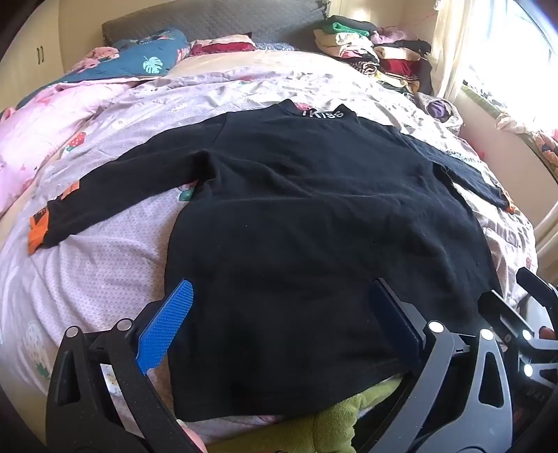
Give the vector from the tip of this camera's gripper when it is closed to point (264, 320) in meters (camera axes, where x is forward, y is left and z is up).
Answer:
(0.024, 0.011, -0.041)

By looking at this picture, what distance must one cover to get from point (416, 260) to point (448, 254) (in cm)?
6.0

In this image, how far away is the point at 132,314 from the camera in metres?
0.14

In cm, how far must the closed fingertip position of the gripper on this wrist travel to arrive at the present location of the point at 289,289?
4.5

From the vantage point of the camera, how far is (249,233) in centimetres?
19.0

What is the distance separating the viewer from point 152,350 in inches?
2.49

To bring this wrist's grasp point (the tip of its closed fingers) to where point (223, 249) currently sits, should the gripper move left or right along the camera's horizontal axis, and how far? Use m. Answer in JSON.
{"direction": "left", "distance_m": 0.047}

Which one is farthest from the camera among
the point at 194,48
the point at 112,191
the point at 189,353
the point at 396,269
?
the point at 194,48

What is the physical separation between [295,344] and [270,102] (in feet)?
1.50

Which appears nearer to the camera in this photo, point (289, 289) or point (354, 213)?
point (289, 289)

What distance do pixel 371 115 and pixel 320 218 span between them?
1.382ft

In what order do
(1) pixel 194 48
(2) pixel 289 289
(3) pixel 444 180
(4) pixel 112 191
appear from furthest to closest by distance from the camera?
(1) pixel 194 48
(3) pixel 444 180
(4) pixel 112 191
(2) pixel 289 289

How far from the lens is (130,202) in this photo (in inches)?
8.52

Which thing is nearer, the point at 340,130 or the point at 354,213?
the point at 354,213

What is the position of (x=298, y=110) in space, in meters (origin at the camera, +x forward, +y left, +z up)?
(0.381, -0.039, 0.218)

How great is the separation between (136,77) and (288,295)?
3.300 feet

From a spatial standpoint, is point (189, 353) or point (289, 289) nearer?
point (189, 353)

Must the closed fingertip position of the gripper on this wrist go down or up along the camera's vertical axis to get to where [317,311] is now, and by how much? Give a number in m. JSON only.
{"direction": "down", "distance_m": 0.038}

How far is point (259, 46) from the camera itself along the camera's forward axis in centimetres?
132.1

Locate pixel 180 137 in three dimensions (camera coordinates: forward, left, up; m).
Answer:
(0.294, 0.154, 0.134)

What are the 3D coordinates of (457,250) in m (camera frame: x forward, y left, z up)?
(0.209, -0.236, -0.037)

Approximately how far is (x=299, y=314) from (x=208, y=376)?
0.289 feet

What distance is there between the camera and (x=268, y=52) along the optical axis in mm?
1191

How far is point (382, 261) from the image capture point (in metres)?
0.19

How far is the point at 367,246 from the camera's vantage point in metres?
0.20

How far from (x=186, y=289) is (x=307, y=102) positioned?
0.50 meters

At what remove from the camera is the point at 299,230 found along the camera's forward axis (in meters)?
0.20
